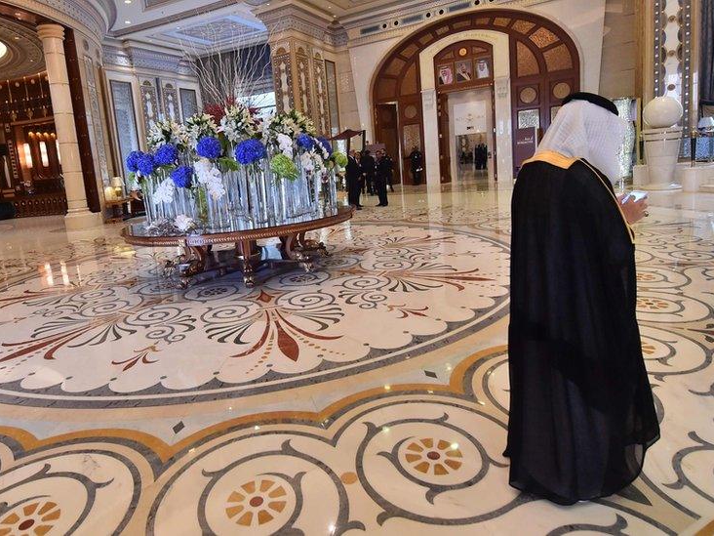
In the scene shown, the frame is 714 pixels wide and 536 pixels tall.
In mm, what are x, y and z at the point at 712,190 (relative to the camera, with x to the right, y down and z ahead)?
(5255, -1139, 7510)

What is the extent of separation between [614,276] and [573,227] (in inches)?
6.4

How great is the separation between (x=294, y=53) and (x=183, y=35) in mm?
3432

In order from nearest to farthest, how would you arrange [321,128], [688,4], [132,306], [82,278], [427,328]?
[427,328], [132,306], [82,278], [688,4], [321,128]

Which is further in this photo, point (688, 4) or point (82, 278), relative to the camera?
point (688, 4)

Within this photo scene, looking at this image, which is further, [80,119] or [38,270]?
[80,119]

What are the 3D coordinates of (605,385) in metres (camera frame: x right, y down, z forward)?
(0.64, 0.30, 1.30)

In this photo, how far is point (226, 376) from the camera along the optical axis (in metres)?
2.34

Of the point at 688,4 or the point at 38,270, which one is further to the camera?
the point at 688,4

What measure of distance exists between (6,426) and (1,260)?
18.6 ft

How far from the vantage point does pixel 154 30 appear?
12358 millimetres

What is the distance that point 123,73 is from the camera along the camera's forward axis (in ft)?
42.7

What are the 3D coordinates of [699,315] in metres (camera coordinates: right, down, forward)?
(1.81, 0.25, 2.68)

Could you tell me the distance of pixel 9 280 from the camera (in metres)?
5.07

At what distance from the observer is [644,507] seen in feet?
4.38

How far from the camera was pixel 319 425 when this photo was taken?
1851mm

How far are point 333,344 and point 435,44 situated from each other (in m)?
12.0

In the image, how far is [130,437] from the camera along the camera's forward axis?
6.10ft

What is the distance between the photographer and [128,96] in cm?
1316

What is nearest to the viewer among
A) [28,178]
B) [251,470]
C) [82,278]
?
[251,470]

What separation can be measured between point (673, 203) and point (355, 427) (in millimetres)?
7005

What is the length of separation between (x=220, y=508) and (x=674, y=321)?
94.1 inches

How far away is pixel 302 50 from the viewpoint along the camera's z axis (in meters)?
12.1
